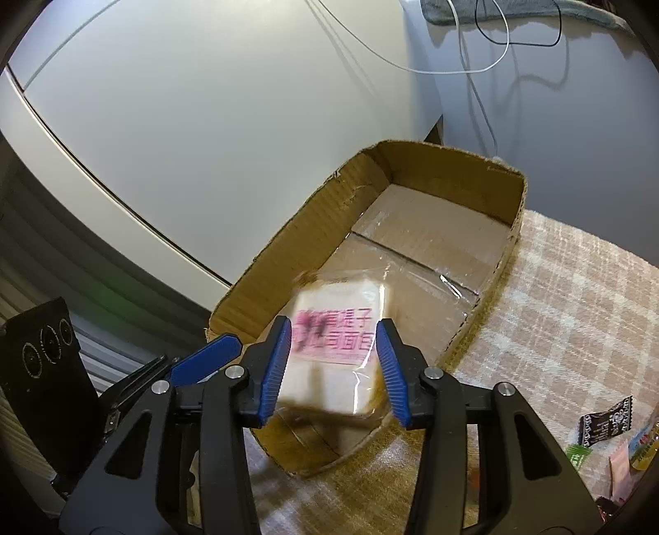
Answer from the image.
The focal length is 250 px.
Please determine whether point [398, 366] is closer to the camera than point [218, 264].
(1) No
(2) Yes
(2) Yes
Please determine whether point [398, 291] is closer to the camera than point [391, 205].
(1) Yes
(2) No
(1) Yes
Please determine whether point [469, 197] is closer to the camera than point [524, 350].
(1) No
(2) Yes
(1) No
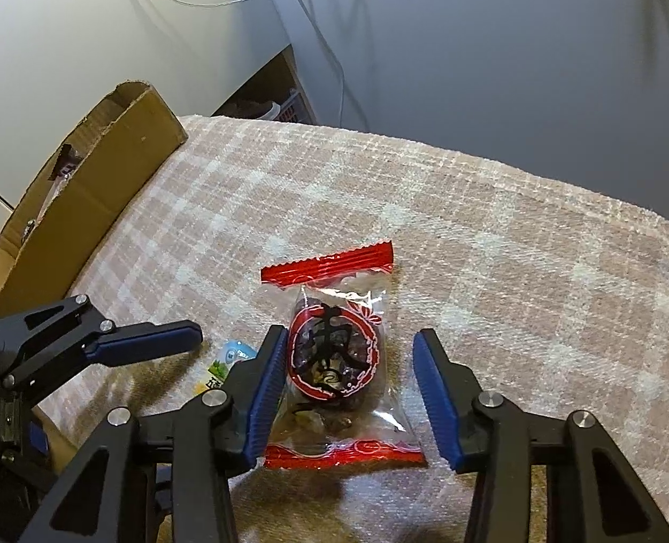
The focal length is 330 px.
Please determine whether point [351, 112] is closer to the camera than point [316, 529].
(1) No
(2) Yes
(1) No
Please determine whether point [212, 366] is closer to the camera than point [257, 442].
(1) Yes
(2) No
(2) No
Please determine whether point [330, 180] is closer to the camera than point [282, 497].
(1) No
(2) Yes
(1) No
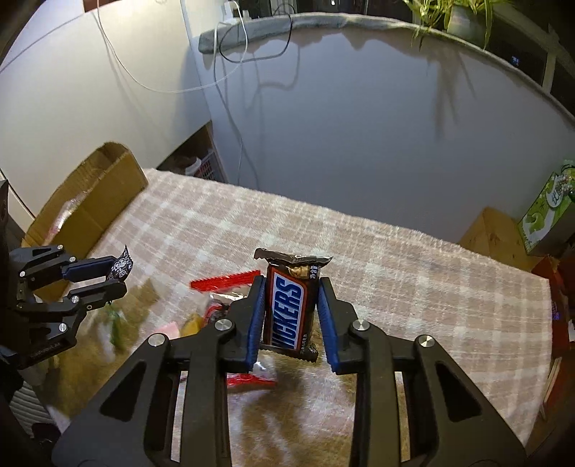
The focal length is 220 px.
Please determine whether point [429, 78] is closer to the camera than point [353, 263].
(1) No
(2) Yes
(1) No
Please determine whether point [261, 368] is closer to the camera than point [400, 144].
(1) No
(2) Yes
(2) Yes
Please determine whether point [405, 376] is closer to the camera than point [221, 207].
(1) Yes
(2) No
(1) Yes
